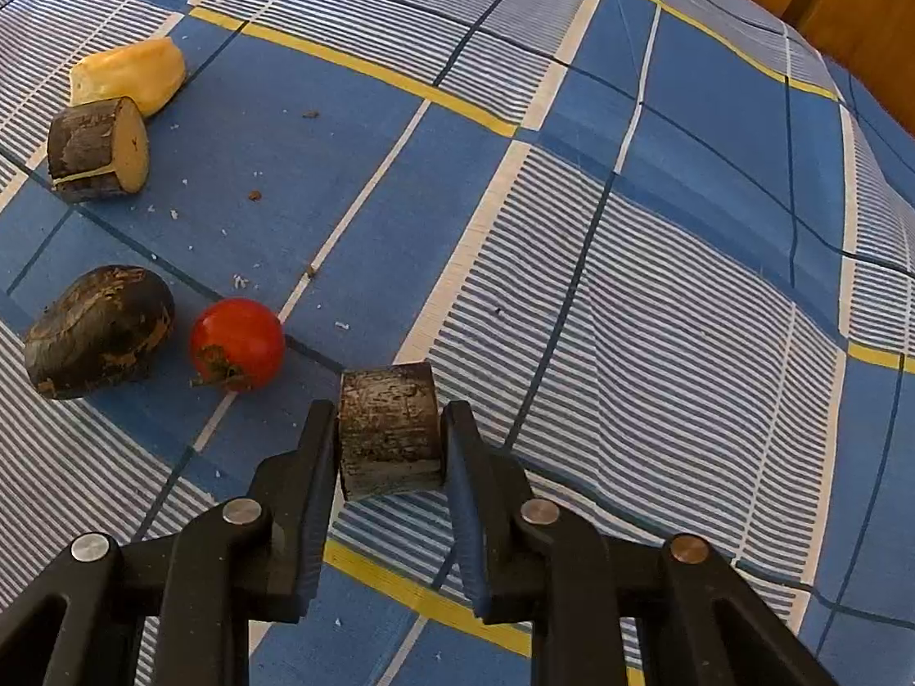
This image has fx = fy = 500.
Prompt: If you measured straight from the dark oval fruit near [100, 330] to the red tomato near [236, 345] with a ruler, what would you get?
(a) 5 centimetres (b) 4 centimetres
Response: b

Prompt: Tell me if the red tomato would slide into a 6 centimetres opening without touching the sides.
(a) No (b) Yes
Response: b

Prompt: How far away does the dark oval fruit sit from the point where this was shot?
(a) 11 centimetres (b) 20 centimetres (c) 6 centimetres
Response: a

